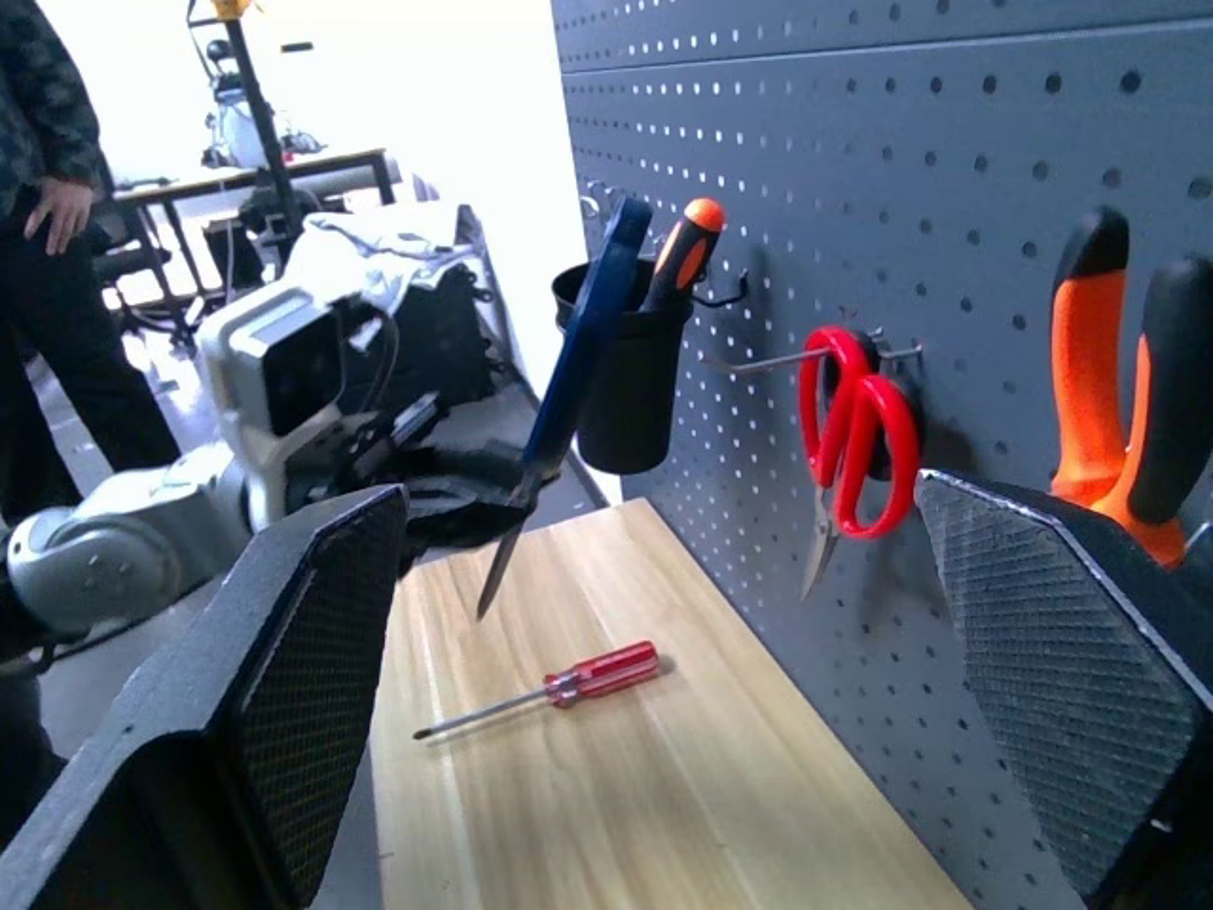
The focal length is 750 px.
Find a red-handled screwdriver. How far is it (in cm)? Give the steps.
Location: (596, 677)
Edges: (414, 738), (658, 656)
Apparent size = sqrt((658 - 414)^2 + (738 - 656)^2) = 257 px
True size: about 17.9 cm
Depth = focal length * true size / apparent size = 750 * 17.9 / 257 = 52.2 cm
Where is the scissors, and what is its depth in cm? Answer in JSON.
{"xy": [869, 436], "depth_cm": 29.9}
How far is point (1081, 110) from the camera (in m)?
0.202
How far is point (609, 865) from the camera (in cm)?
41.0
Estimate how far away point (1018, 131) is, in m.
0.223
